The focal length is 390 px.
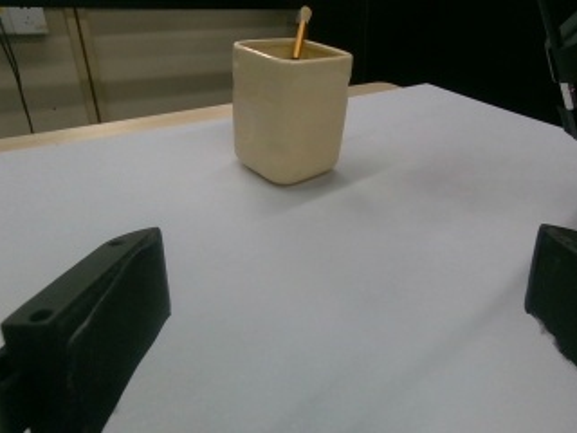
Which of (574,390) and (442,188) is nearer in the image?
(574,390)

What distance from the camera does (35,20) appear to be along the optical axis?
1.18m

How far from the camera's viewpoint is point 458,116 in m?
0.55

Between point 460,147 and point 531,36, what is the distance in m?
0.71

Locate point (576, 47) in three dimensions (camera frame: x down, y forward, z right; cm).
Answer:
(-9.0, 19.9, 15.3)

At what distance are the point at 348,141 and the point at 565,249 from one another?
0.39 m

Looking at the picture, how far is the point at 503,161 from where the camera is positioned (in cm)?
43.1

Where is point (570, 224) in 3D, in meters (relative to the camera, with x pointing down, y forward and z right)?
(0.007, 0.329, 0.248)

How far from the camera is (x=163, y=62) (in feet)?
4.84

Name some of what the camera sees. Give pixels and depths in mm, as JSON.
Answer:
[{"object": "cup", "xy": [291, 109], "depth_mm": 306}]

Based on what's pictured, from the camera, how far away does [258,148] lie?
1.118ft

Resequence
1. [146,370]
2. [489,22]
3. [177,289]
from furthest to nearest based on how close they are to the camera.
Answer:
[489,22] → [177,289] → [146,370]

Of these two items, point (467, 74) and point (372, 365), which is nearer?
point (372, 365)

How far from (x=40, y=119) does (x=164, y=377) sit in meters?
1.41

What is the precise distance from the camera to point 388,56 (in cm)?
138.5

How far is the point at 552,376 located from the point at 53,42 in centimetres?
149.6

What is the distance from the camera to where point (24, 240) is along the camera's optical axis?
0.884 ft

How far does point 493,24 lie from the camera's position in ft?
3.31
